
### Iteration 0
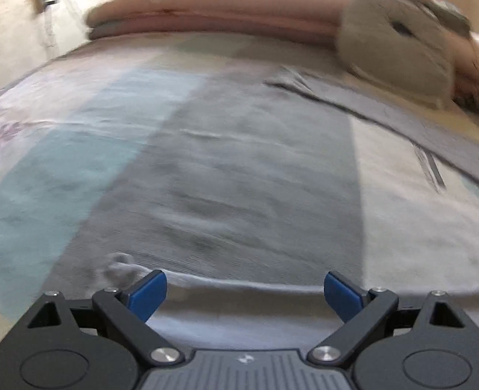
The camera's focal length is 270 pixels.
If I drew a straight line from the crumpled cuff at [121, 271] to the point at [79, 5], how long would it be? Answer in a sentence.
Taking depth into account, the crumpled cuff at [121, 271] and the point at [79, 5] are 183.6 cm apart.
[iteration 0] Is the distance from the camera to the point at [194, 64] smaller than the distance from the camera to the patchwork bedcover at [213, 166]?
No.
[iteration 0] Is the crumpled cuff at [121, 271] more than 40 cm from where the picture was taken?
No.

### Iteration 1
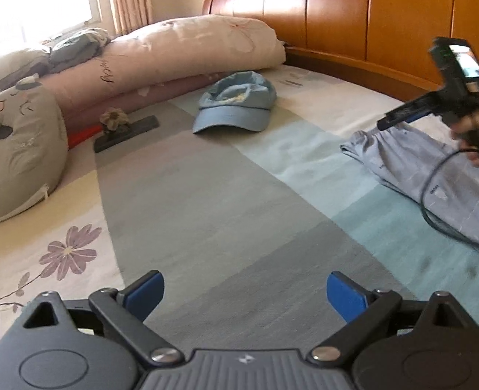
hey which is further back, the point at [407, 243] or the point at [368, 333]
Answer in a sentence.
Given the point at [407, 243] and the point at [368, 333], the farther one from the lens is the point at [407, 243].
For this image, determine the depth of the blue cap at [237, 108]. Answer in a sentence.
In camera coordinates, the blue cap at [237, 108] has a depth of 53.3 cm.
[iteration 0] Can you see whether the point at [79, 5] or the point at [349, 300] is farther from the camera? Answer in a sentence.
Measured from the camera, the farther of the point at [79, 5] and the point at [349, 300] is the point at [79, 5].
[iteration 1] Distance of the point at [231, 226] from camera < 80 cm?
Yes.
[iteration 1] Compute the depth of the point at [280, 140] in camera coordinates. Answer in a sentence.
The camera is separated from the point at [280, 140] by 48.0 cm.
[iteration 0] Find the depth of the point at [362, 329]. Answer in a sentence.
The z-distance from the camera to the point at [362, 329] is 6.9 cm.
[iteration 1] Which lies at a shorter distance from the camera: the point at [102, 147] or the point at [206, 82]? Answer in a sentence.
Between the point at [102, 147] and the point at [206, 82], the lens is nearest to the point at [102, 147].
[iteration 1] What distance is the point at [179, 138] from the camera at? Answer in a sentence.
The point at [179, 138] lies at roughly 53.0 cm from the camera.
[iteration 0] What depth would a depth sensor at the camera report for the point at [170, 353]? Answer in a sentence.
The camera sees the point at [170, 353] at a depth of 6.1 cm.
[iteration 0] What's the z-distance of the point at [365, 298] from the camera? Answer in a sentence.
From the lens, the point at [365, 298] is about 9.6 cm away.
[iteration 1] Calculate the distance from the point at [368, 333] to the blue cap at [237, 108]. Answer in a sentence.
The direct distance between the point at [368, 333] and the blue cap at [237, 108] works out to 51.5 cm.
